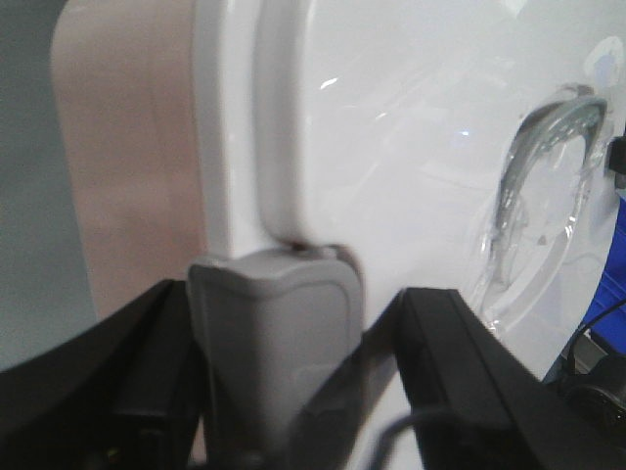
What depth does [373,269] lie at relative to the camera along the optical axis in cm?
10.8

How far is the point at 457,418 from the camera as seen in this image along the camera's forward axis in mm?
72

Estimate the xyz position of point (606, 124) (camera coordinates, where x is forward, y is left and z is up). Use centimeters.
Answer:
(21.2, -13.4, 3.9)

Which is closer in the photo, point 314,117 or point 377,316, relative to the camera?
point 314,117

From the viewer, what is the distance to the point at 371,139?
0.098 m

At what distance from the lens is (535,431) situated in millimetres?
64

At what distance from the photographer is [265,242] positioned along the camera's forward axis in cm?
9.2

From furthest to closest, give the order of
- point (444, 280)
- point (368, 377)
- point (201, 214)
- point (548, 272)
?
1. point (548, 272)
2. point (444, 280)
3. point (368, 377)
4. point (201, 214)

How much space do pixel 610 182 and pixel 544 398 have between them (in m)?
0.230

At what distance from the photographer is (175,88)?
0.084 metres

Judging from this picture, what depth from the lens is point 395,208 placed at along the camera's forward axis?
11.2 centimetres

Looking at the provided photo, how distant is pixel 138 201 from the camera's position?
0.105m

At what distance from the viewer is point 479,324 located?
0.096 metres

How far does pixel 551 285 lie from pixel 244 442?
0.213m

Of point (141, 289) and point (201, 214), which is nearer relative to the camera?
point (201, 214)

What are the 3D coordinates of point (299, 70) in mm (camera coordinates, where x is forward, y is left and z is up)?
(79, 0, 24)

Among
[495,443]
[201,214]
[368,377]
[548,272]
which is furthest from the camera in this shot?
[548,272]

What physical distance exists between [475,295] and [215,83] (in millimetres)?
133

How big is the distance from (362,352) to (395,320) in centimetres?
1.2

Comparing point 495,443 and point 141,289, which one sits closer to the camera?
point 495,443

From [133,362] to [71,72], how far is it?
0.062 meters

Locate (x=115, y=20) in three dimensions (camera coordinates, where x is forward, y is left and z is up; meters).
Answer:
(0.092, 0.035, 0.037)
